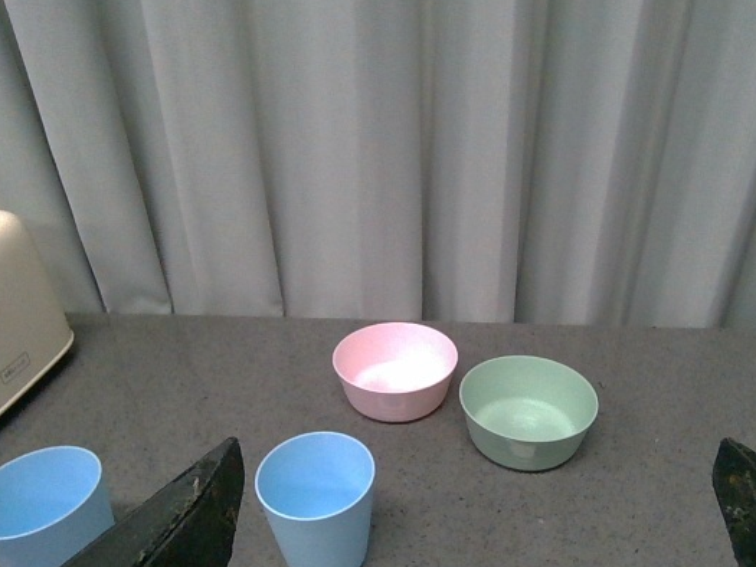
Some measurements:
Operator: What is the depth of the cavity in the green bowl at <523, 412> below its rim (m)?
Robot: About 0.046 meters
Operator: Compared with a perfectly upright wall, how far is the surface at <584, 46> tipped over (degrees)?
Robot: About 4°
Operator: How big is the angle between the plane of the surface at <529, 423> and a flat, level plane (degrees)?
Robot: About 12°
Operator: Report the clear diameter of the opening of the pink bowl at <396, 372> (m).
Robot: About 0.115 meters
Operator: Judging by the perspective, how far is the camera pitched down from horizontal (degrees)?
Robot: About 26°
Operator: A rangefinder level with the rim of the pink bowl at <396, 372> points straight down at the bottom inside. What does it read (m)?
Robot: About 0.045 meters
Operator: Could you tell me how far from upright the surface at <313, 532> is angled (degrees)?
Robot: About 7°
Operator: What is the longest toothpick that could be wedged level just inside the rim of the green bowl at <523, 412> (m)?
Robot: About 0.113 meters
